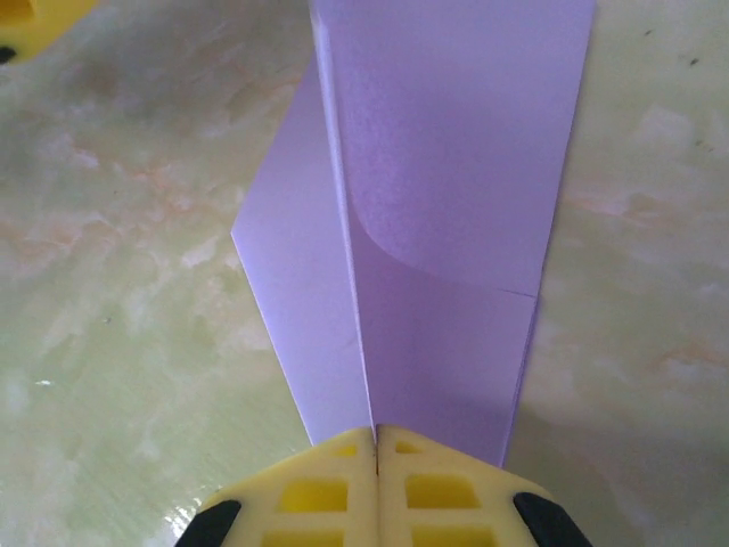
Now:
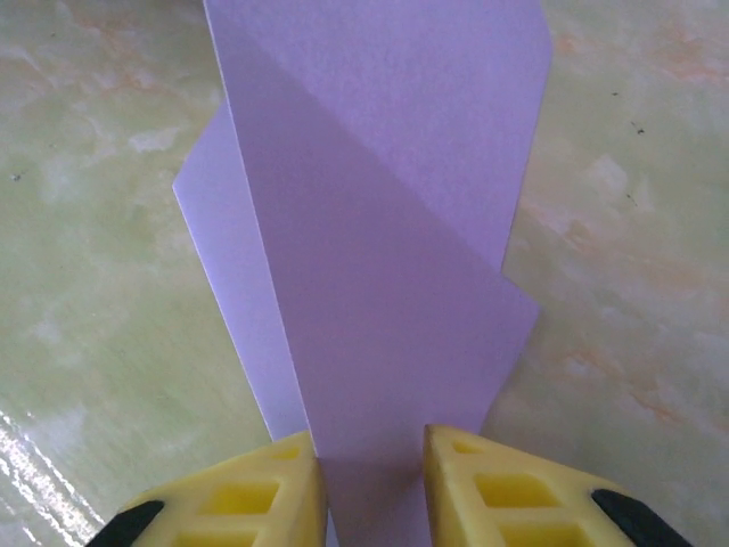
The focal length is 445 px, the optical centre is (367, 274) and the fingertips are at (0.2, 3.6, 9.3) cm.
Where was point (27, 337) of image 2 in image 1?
[136, 457]
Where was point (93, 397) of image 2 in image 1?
[192, 501]
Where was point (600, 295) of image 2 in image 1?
[692, 273]
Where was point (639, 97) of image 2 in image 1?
[681, 21]
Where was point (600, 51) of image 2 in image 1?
out of view
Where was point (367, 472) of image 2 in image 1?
out of view
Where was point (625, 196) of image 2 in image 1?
[694, 145]
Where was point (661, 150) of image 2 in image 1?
[728, 73]
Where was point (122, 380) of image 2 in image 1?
[212, 480]
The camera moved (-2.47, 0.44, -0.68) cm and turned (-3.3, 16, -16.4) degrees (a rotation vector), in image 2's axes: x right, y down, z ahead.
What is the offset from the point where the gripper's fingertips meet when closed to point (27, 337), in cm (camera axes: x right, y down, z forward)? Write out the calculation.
Match in image 1: (136, 457)
Lens distortion: small
Corrected for the turn = (136, 457) rotated by (3.3, -16, 16.4) degrees = (-99, 360)
Parallax in x = -99 − 27 = -126 px
Pixels from centre = -99 − 367 = -466 px
Depth = (focal length × move right − pixels from centre × move ahead) / parallax = (445 × (-2.47) − (-466) × (-0.68)) / (-126) = (-1099.15 − 316.88) / (-126) = -1416.03 / (-126) = 11.2 cm
Right of the camera ≈ -8.7 cm
Down from the camera ≈ 1.6 cm
From the fingertips = (right, down, depth) − fingertips = (-8.7, 1.6, 11.2) − (0.2, 3.6, 9.3) = (-8.9, -2.0, 1.9) cm
If I closed now, would that point be between the fingertips? no
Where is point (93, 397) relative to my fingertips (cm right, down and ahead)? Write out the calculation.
Match in image 1: (192, 501)
Lens distortion: small
Corrected for the turn = (192, 501) rotated by (3.3, -16, 16.4) degrees = (-33, 423)
Parallax in x = -33 − 93 = -126 px
Pixels from centre = -33 − 367 = -400 px
Depth = (focal length × move right − pixels from centre × move ahead) / parallax = (445 × (-2.47) − (-400) × (-0.68)) / (-126) = (-1099.15 − 272) / (-126) = -1371.15 / (-126) = 10.9 cm
Right of the camera = (x − centre x) × depth / focal length = (93 − 367) × 10.9 / 445 = -6.7 cm
Down from the camera = (y − centre y) × depth / focal length = (397 − 274) × 10.9 / 445 = 3.0 cm
From the fingertips = (right, down, depth) − fingertips = (-6.7, 3.0, 10.9) − (0.2, 3.6, 9.3) = (-6.9, -0.6, 1.6) cm
If I closed now, would that point be between the fingertips? no
